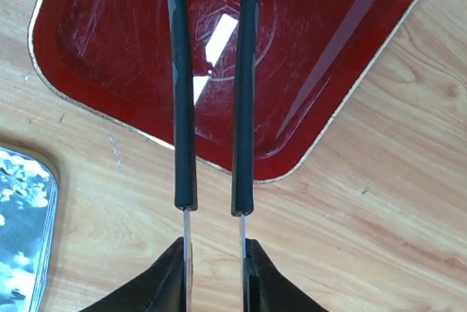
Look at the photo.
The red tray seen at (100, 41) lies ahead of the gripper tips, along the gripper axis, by 4.9 in.
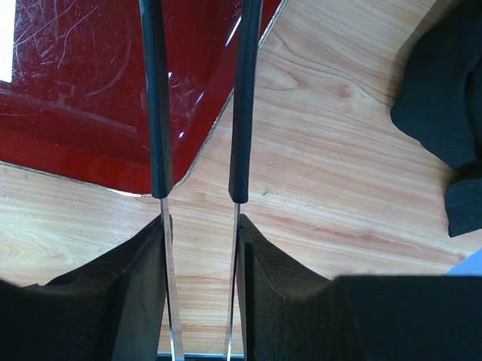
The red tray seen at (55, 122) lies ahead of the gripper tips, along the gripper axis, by 2.3 in.
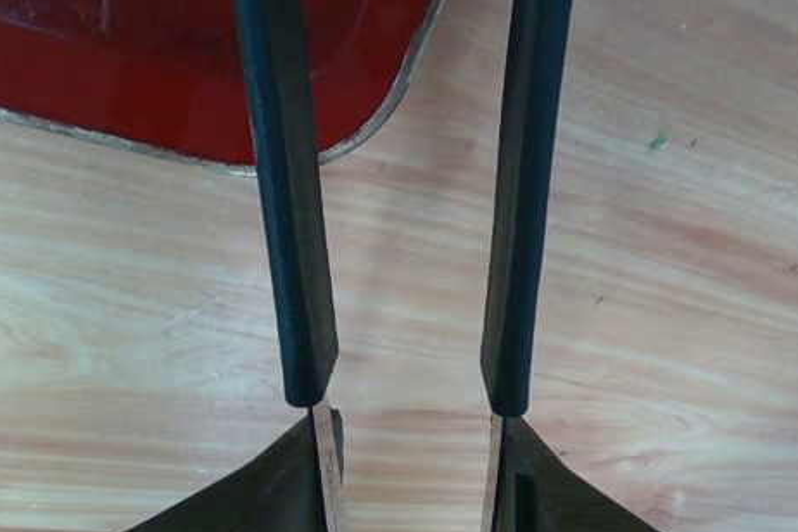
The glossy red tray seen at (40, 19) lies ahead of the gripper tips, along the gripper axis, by 2.0 in.
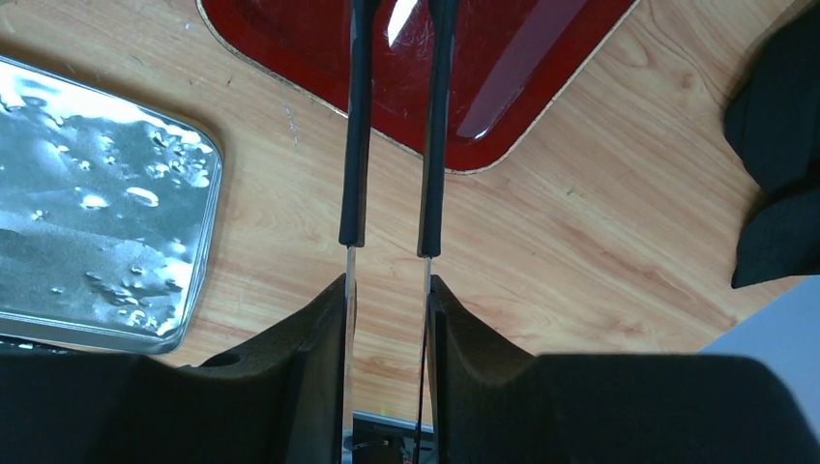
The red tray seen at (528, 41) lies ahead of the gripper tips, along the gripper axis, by 5.1 in.
